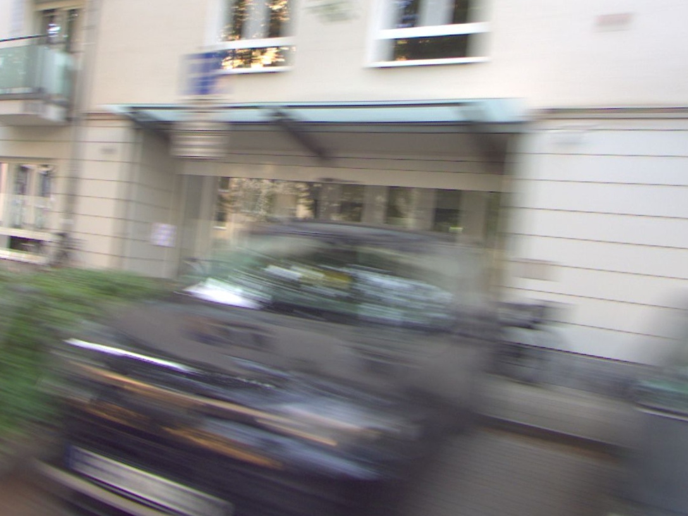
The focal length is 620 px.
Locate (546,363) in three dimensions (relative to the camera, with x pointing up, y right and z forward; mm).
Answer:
(-1221, 2389, 7930)

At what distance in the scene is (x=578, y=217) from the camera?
26.0 ft

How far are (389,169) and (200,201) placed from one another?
4.32m

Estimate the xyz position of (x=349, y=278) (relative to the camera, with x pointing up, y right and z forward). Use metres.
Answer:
(-0.18, 0.03, 5.67)

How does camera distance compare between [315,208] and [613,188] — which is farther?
[315,208]

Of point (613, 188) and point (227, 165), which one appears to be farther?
point (227, 165)

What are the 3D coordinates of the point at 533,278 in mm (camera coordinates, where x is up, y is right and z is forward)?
(-243, 2281, 8093)

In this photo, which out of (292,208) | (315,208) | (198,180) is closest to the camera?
(198,180)

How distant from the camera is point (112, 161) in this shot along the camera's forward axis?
35.3 ft

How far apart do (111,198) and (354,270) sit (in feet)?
21.9

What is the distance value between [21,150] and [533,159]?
30.9 ft

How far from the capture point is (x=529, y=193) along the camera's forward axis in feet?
26.7

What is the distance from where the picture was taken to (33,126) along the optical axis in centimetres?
1154

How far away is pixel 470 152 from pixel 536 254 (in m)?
2.20

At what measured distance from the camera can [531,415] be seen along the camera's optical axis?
6109 mm

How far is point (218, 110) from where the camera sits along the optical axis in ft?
19.3

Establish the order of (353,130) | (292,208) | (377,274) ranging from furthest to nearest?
(292,208) > (353,130) > (377,274)

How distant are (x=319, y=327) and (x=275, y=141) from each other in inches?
299

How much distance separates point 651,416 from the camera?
2.99 meters

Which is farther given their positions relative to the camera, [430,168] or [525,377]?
[430,168]

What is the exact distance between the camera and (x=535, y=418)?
601 cm

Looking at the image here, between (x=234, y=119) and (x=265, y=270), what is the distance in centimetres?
556

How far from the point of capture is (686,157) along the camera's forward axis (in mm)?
7558
